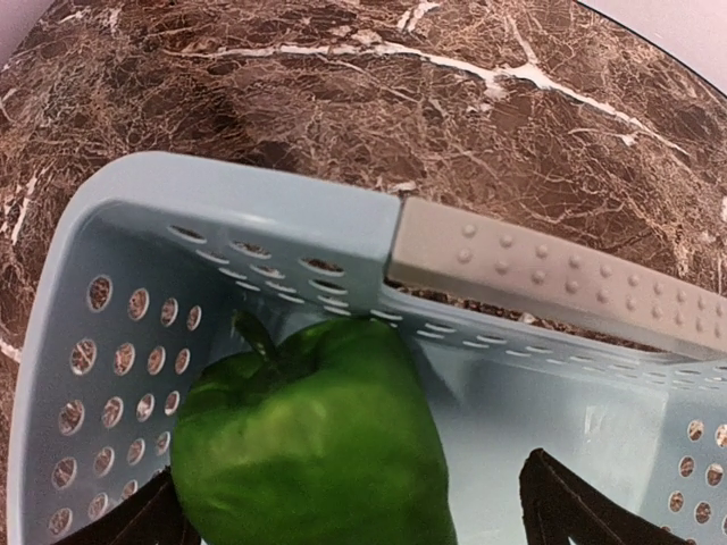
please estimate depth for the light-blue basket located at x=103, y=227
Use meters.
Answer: 0.068
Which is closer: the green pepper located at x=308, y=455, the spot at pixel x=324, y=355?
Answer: green pepper located at x=308, y=455
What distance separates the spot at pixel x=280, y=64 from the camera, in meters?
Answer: 0.165
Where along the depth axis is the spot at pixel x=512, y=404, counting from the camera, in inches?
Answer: 5.1
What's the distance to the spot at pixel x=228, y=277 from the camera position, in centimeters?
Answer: 11.5
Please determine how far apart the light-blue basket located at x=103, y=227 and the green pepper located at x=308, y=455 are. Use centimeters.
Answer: 6.1
